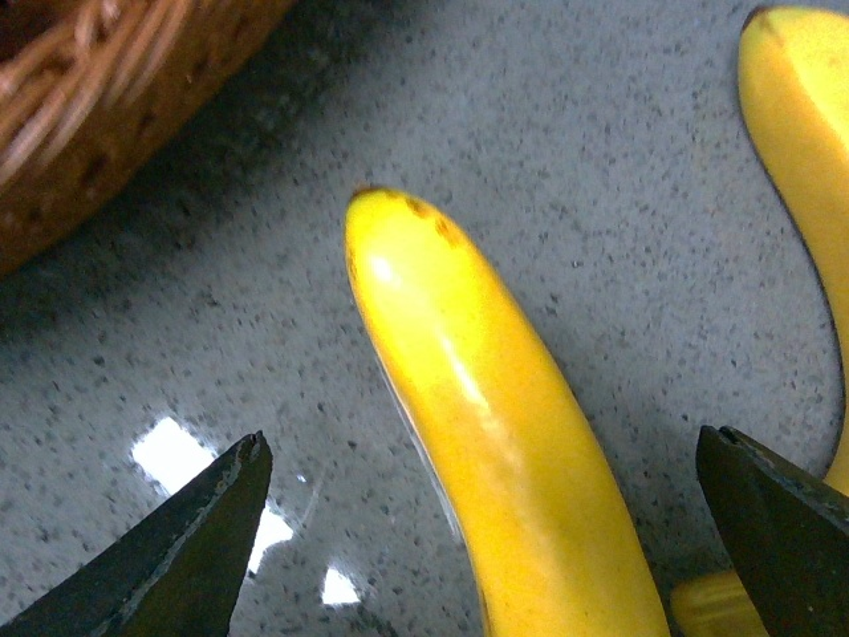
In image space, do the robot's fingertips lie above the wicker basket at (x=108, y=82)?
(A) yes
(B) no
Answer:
B
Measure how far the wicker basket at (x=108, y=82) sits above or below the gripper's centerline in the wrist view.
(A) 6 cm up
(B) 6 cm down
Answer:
A
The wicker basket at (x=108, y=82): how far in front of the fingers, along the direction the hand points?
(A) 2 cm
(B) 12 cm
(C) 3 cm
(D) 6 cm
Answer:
C
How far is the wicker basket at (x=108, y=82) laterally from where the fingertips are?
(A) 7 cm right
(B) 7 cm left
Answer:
B
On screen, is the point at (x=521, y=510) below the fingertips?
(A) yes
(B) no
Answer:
A
